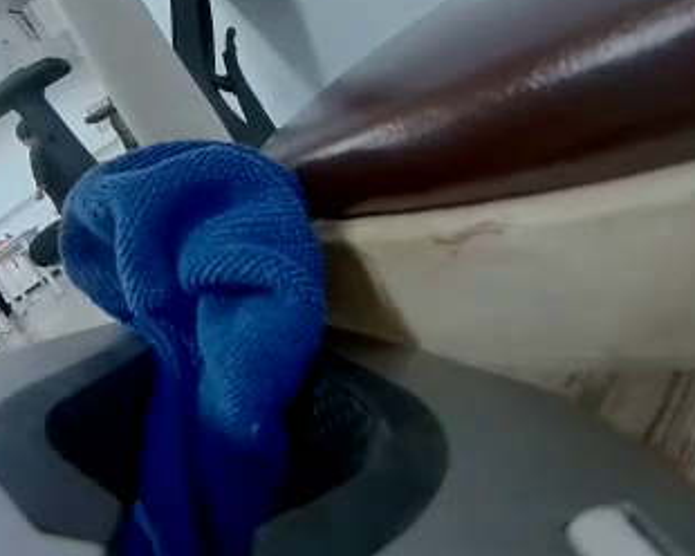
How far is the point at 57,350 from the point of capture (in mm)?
63

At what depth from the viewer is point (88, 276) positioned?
7.2 centimetres

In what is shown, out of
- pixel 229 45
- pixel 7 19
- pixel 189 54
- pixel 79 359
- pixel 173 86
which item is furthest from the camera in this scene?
pixel 7 19

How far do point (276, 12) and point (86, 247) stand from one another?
871 mm

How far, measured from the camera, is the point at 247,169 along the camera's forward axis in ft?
0.236

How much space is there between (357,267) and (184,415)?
0.058 metres

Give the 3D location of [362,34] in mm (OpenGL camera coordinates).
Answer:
(59, 459, -567)

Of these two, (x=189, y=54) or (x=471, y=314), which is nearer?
(x=471, y=314)

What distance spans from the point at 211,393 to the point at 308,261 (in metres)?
0.040

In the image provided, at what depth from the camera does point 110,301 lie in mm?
75

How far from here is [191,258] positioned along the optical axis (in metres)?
0.071

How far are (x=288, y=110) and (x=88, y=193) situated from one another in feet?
3.588

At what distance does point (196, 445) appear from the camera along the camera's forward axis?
0.083 m

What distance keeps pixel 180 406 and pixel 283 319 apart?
0.116 feet

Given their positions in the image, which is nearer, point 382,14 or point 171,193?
point 171,193

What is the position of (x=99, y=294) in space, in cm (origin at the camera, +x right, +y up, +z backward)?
(-6.2, -0.8, -7.5)

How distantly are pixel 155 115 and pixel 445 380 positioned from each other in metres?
0.111

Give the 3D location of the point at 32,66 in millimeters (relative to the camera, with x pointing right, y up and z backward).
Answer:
(-499, 318, -312)

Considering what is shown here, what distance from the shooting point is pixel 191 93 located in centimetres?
8.9

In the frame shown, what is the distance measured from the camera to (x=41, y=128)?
37.1cm

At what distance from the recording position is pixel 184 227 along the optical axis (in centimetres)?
7.1

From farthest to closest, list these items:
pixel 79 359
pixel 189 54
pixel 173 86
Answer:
pixel 189 54 > pixel 173 86 > pixel 79 359
